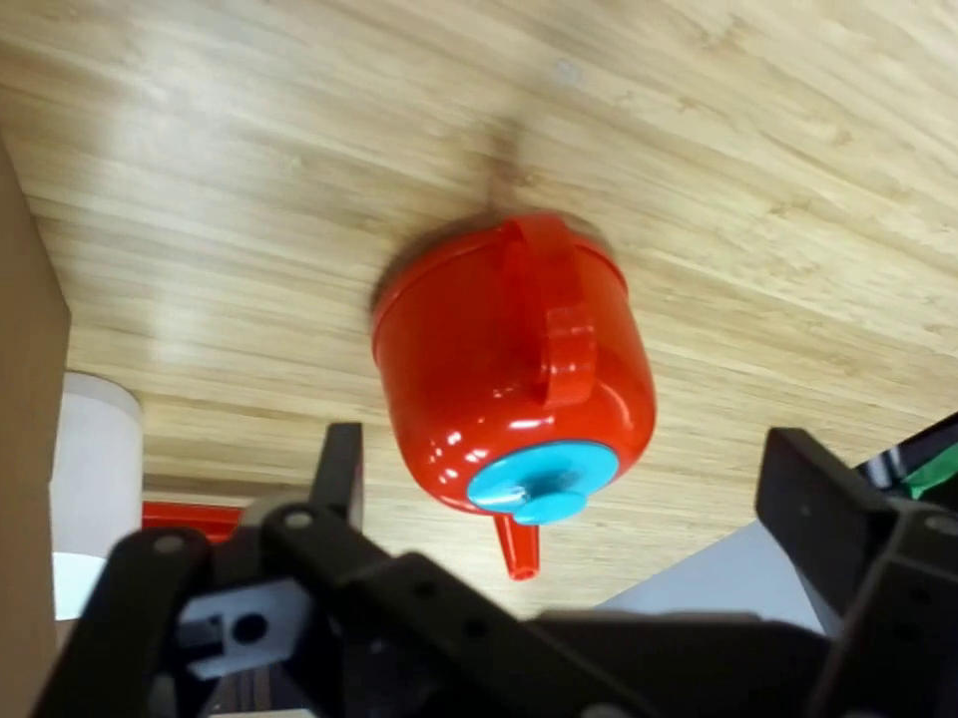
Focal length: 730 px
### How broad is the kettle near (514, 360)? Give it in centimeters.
9.8 cm

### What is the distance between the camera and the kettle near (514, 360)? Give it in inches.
9.7 in or so.

